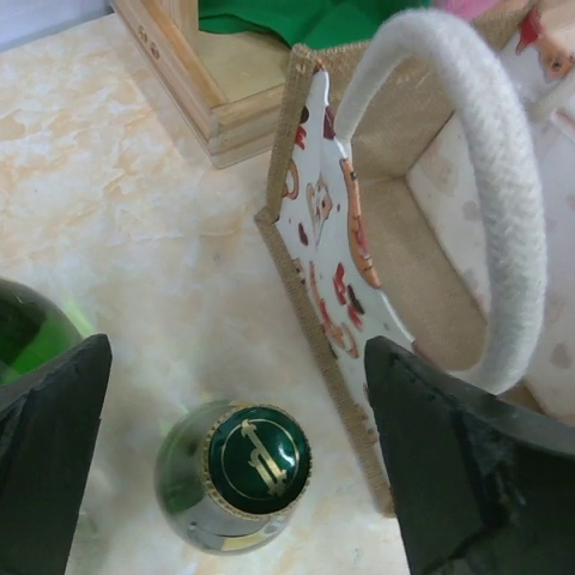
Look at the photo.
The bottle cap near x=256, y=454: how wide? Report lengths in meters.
about 0.026 m

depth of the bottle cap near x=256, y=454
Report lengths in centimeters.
about 11.0 cm

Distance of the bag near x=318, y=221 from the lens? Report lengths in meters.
about 0.238 m

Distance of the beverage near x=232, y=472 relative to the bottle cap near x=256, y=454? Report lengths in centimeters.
about 0.7 cm

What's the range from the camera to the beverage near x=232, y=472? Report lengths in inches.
about 4.3 in

